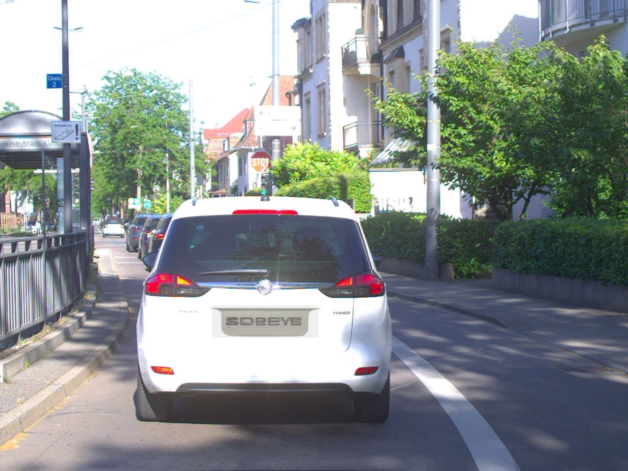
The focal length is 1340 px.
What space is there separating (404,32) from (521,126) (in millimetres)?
32357

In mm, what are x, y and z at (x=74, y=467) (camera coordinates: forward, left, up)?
(8175, 1457, -1405)

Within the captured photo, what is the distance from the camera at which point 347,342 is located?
8.89m

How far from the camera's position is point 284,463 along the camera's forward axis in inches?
330

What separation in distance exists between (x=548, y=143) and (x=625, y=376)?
10782 millimetres

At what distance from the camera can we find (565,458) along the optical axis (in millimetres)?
8675

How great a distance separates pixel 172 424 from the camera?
939cm

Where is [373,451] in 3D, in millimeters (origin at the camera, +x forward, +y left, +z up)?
(8844, -392, -1407)

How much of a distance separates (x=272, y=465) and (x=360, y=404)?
144 centimetres

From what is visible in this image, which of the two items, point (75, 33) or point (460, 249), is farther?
point (460, 249)

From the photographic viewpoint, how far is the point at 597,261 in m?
19.8

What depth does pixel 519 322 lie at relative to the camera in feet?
60.5

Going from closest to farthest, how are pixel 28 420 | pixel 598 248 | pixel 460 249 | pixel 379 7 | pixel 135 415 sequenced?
pixel 28 420 < pixel 135 415 < pixel 598 248 < pixel 460 249 < pixel 379 7

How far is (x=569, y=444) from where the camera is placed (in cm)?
909

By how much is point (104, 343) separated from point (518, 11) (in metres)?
31.7

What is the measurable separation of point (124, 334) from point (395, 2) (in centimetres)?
4389

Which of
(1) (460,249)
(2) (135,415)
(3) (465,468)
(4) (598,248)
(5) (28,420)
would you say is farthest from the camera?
(1) (460,249)

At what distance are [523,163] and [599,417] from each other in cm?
1825

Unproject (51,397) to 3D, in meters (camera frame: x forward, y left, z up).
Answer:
(10.38, 2.03, -1.24)

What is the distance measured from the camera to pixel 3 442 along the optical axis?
847cm

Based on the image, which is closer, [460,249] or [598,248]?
[598,248]

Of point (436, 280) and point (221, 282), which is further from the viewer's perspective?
point (436, 280)

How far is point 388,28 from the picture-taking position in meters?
59.7
